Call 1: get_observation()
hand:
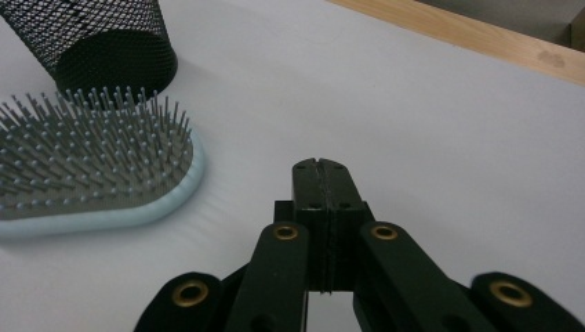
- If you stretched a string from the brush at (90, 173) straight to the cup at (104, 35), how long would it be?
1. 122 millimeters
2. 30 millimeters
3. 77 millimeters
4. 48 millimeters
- 3
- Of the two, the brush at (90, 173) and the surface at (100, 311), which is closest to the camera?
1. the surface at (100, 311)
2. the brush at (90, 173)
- 1
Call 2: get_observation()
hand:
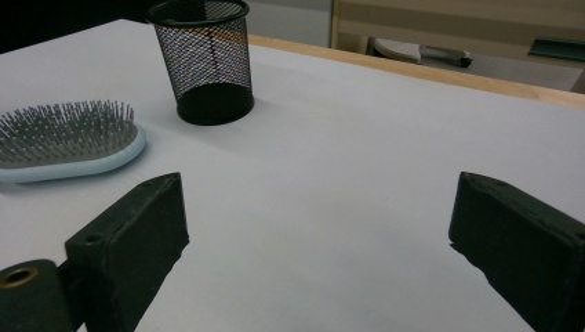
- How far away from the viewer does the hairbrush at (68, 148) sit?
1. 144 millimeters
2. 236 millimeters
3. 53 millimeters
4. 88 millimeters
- 2
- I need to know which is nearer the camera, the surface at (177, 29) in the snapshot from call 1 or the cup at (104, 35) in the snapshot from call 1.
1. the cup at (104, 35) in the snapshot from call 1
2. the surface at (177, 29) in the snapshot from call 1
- 1
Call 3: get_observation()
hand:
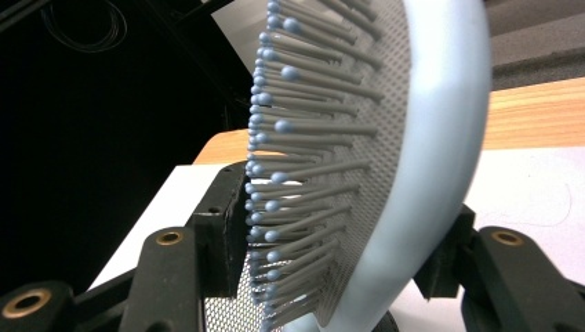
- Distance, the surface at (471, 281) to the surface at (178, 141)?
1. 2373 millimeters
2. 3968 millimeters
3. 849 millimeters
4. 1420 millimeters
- 4
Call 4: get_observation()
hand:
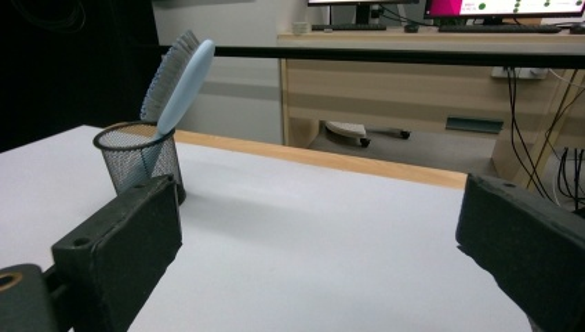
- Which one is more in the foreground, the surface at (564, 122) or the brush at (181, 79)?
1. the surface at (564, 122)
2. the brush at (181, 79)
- 2
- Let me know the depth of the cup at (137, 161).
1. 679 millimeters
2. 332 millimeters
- 2
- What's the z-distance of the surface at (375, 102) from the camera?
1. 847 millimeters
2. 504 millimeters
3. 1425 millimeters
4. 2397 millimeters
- 3
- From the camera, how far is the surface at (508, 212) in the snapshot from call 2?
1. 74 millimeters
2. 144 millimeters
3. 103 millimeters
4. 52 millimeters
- 1
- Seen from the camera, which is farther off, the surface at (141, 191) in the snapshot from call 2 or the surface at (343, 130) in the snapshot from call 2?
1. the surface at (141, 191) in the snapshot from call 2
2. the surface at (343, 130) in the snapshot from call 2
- 2
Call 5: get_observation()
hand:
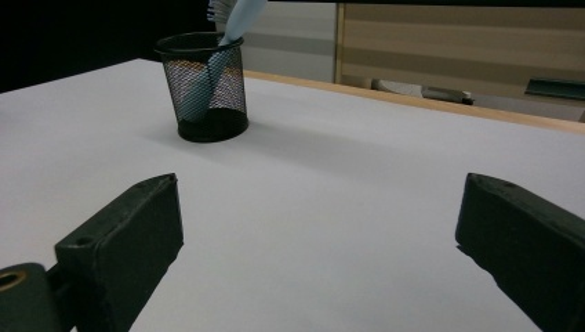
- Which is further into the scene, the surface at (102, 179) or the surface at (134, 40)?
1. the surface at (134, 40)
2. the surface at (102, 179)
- 1
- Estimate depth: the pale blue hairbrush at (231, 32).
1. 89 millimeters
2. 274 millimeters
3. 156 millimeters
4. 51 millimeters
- 2
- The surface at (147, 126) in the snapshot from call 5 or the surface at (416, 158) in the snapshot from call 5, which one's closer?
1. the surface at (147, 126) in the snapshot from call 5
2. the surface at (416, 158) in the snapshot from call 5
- 2
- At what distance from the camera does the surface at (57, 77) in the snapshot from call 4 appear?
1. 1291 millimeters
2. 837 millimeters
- 1
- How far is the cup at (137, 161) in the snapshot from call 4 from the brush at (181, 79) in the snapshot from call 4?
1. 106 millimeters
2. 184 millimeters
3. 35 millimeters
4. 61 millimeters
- 1
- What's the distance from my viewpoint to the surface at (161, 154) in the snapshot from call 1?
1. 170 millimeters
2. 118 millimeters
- 1
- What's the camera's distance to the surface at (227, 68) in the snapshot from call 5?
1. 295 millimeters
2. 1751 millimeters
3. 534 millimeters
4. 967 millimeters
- 1
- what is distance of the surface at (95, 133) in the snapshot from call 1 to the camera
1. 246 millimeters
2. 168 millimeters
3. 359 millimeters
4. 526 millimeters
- 2
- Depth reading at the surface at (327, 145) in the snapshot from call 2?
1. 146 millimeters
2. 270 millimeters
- 2
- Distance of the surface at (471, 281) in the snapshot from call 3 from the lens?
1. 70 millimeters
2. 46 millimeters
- 1
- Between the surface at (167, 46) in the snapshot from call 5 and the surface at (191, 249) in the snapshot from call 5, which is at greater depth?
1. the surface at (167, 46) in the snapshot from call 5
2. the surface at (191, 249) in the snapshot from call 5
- 1
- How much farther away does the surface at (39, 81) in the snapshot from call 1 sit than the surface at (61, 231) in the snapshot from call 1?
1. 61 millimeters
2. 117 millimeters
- 1
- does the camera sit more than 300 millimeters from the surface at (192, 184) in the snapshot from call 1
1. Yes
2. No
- 2
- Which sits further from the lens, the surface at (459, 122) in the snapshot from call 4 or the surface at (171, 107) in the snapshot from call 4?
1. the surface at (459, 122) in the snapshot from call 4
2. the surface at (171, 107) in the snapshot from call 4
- 1
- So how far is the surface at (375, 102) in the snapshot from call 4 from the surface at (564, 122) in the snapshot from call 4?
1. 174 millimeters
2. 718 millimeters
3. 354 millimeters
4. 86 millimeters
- 2
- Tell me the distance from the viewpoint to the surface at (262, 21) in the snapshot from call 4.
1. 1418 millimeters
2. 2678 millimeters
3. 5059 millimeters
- 1
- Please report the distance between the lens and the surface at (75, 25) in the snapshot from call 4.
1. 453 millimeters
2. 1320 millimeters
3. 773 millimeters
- 2
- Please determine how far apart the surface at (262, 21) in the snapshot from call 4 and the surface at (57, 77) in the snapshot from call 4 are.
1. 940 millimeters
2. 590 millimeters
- 1
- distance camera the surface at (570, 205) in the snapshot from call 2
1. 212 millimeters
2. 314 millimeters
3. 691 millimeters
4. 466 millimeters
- 1
